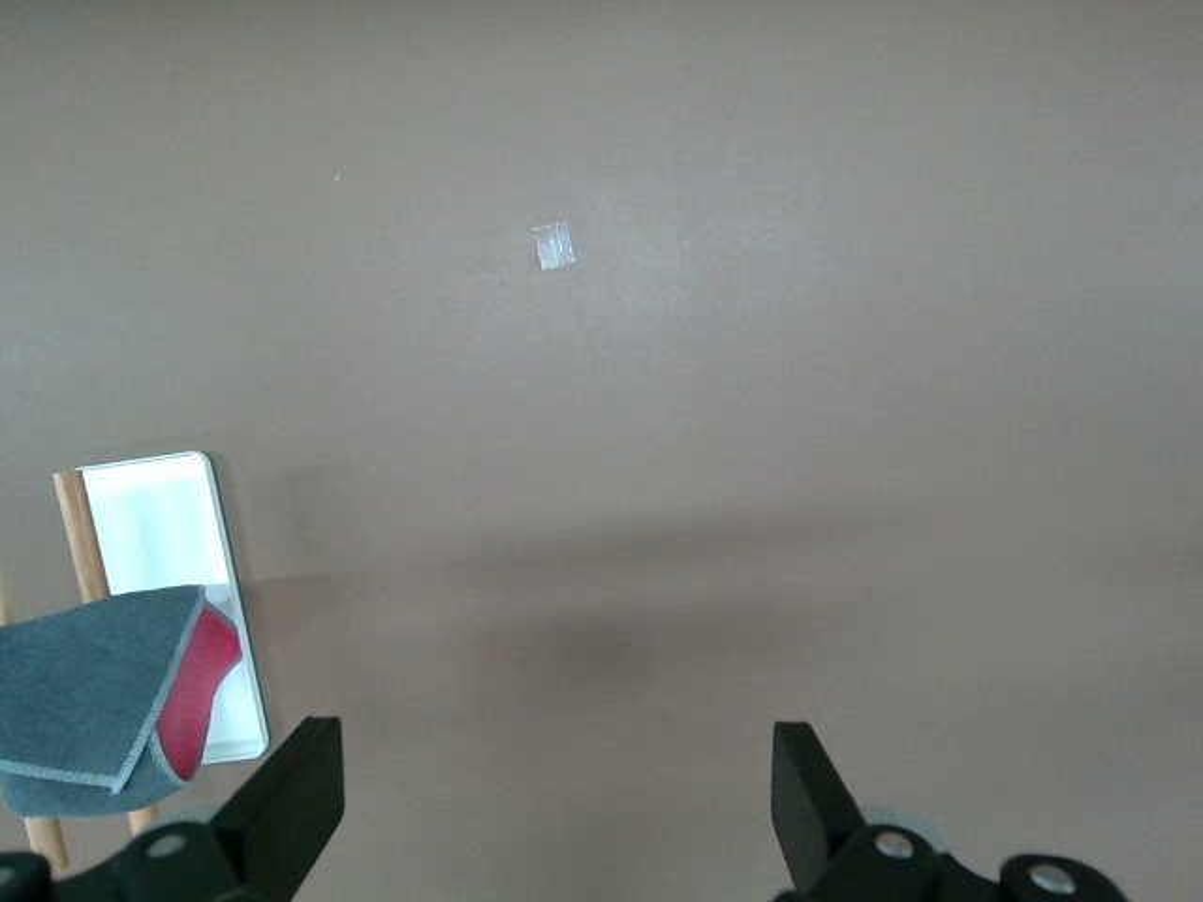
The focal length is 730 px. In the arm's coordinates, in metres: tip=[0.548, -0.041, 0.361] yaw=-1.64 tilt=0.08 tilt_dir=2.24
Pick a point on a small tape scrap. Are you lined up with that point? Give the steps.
Small tape scrap: at (553, 245)
Where the gripper would land: (622, 475)
Error right in the image ≈ -0.045 m
Error up in the image ≈ 0.163 m
Image right, in the arm's axes = (cos(yaw), sin(yaw)) = (cos(-1.64), sin(-1.64)) = (-0.069, -0.998)
Image up, in the arm's axes = (-sin(yaw), cos(yaw)) = (0.998, -0.069)
Move = error right × image right + error up × image up = -0.045 × (-0.069, -0.998) + 0.163 × (0.998, -0.069) = (0.166, 0.034) m
Goal = tip + move = (0.548, -0.041) + (0.166, 0.034) = (0.714, -0.007) m
Length of the move = √(0.166² + 0.034²) = 0.169 m
Lined up (within 0.02 m)? 0.169 ≥ 0.02, so no
